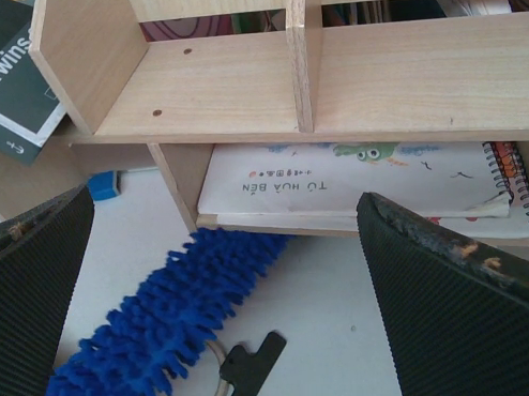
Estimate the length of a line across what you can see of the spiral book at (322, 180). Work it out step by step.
Physical size ≈ 27.8 cm
Opposite edges: (204, 182), (501, 179)
Apparent size = √((501 − 204)² + (182 − 179)²) = 297 px
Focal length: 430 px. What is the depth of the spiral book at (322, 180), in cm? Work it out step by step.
Depth = focal length × physical size / apparent size = 430 × 27.8 / 297 = 40.2 cm
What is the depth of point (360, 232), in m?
0.150
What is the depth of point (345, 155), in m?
0.434
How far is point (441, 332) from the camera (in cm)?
9.2
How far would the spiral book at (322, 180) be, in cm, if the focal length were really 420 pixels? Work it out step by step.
Depth = focal length × physical size / apparent size = 420 × 27.8 / 297 = 39.3 cm
